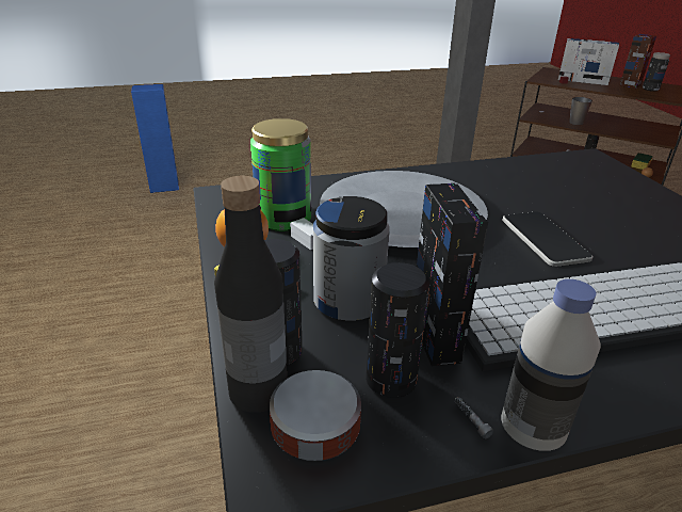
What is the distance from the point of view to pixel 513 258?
0.773m

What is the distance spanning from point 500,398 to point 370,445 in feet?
0.484

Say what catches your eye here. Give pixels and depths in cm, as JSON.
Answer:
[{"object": "can", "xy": [315, 415], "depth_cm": 48.0}, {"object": "phone", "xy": [547, 239], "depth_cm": 80.4}, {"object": "jar", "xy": [282, 171], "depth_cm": 76.7}]

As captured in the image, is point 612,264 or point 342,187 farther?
point 342,187

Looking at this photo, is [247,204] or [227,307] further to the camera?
[227,307]

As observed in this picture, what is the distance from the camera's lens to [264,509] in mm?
441

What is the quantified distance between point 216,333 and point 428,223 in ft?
0.898

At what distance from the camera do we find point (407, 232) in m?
0.824

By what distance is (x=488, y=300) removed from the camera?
0.660m

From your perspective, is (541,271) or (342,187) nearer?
(541,271)

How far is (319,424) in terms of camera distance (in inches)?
18.59

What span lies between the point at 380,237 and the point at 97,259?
2.029 meters

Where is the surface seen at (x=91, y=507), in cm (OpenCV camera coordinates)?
(-63.0, 63.3, 135.0)

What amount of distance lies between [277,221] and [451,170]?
15.67 inches

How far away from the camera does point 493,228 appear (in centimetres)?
84.5

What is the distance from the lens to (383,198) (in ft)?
3.010

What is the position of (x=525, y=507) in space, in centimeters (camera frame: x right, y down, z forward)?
(47.2, 64.0, 137.8)

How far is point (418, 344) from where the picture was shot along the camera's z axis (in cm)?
51.4
